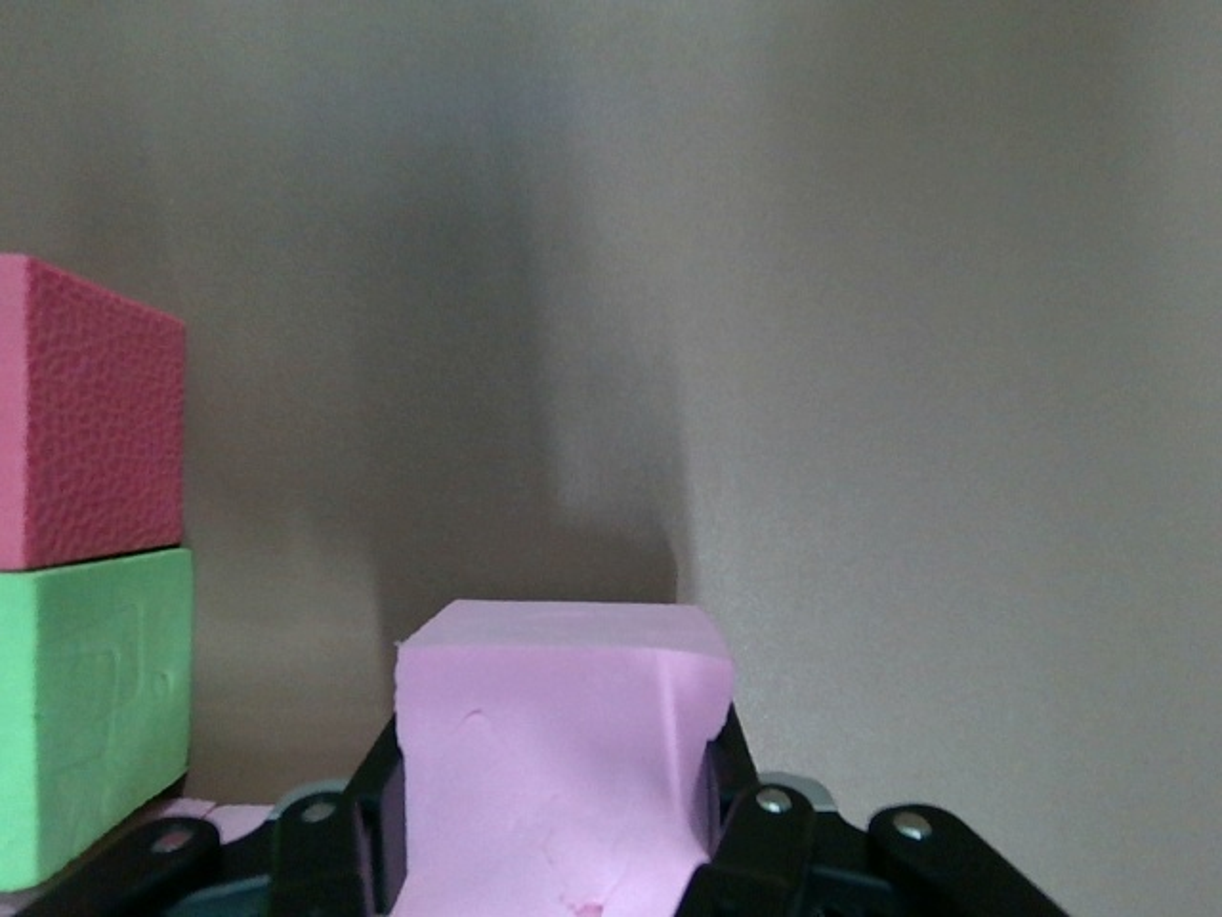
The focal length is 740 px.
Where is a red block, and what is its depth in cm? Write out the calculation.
Position in the image: (86, 440)
Endpoints: (92, 283), (92, 558)
Size in pixels = 558 - 283 = 275 px
Physical size ≈ 5.9 cm
Distance = focal length × physical size / size in pixels = 740 × 5.9 / 275 = 15.9 cm
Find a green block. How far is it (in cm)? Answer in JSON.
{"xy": [86, 709], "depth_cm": 15.2}
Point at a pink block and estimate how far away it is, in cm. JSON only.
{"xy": [564, 734], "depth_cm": 12.9}
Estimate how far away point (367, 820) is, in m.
0.118
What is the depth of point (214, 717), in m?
0.196
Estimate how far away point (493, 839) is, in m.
0.128
